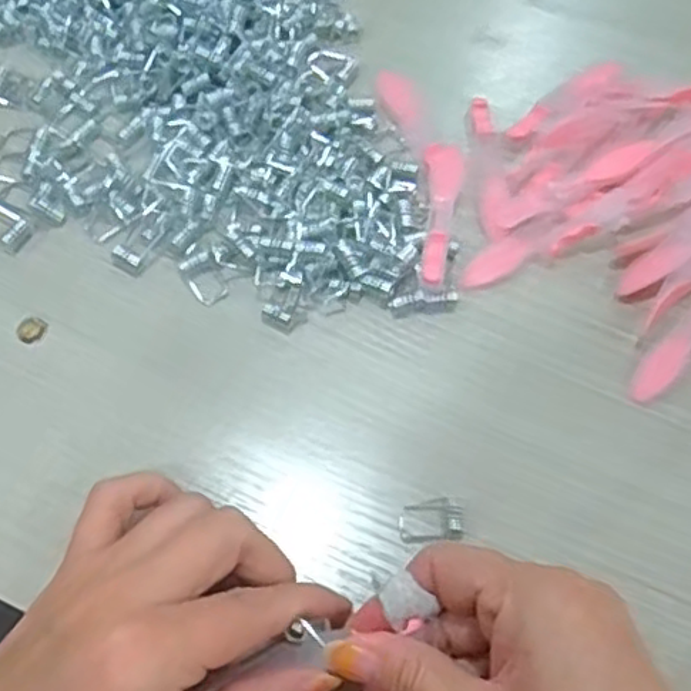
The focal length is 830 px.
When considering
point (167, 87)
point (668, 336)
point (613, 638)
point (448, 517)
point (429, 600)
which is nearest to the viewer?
point (613, 638)

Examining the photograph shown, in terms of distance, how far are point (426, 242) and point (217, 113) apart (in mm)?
115

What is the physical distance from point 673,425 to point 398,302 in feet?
0.39

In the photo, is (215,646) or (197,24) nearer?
(215,646)

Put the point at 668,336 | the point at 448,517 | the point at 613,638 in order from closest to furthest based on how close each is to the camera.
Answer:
1. the point at 613,638
2. the point at 448,517
3. the point at 668,336

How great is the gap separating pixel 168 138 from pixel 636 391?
0.755 feet

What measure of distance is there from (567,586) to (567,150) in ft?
0.72

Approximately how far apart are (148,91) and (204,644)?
0.26 metres

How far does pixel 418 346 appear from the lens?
1.124ft

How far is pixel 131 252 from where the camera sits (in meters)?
0.35

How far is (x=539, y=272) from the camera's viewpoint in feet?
1.19

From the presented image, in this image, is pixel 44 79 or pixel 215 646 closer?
pixel 215 646

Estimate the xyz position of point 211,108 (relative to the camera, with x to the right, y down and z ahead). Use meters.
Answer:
(-0.061, -0.108, 0.380)

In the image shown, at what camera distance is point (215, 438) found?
0.32m

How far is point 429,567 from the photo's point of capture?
0.859 feet

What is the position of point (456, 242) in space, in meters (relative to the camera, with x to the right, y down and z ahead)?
(0.048, -0.044, 0.360)

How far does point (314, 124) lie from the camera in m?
0.38

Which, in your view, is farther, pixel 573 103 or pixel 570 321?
pixel 573 103

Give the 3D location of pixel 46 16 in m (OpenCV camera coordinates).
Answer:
(-0.145, -0.159, 0.403)

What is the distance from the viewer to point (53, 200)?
36.3 cm

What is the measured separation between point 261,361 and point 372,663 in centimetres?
13.2

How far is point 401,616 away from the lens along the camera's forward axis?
26.3cm

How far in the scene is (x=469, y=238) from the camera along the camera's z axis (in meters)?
0.36
